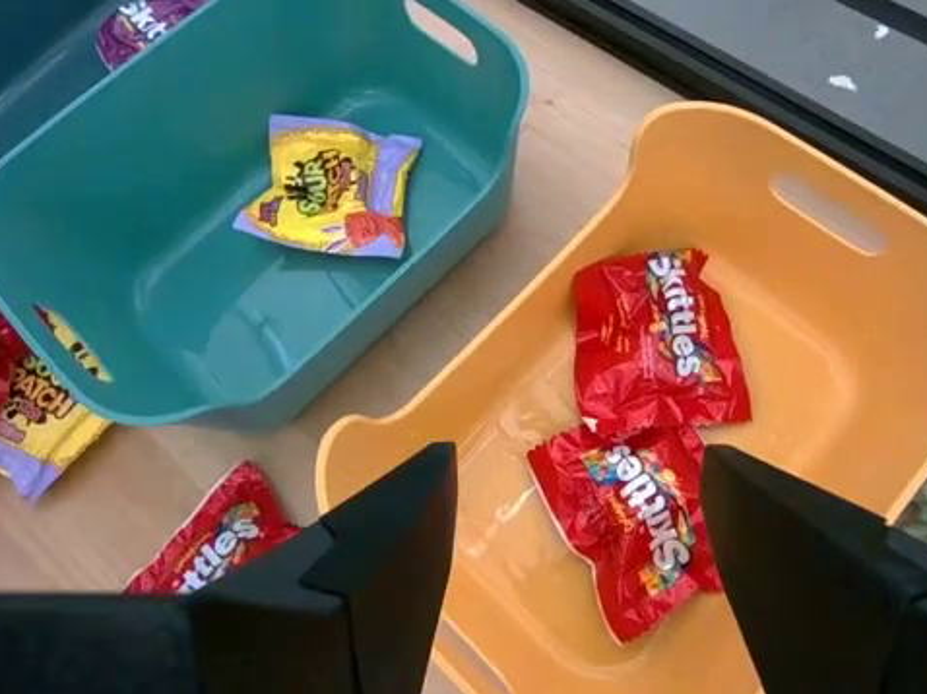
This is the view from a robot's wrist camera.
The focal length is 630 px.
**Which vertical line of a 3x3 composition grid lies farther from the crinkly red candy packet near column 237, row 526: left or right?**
right

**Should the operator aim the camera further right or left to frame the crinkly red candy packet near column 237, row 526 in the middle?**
left

